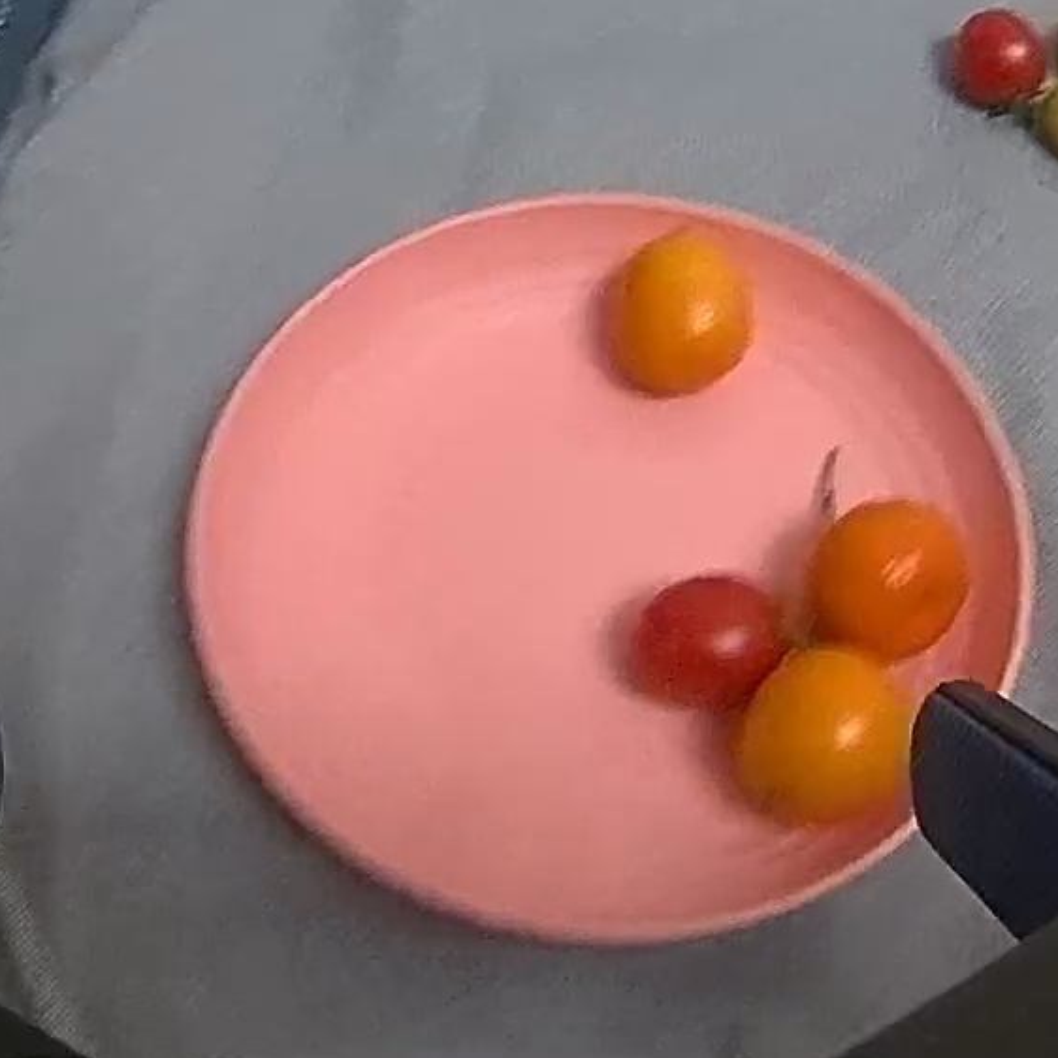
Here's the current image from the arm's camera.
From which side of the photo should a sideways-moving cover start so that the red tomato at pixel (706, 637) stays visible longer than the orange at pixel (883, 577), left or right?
right
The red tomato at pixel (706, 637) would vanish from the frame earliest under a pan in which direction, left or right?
left
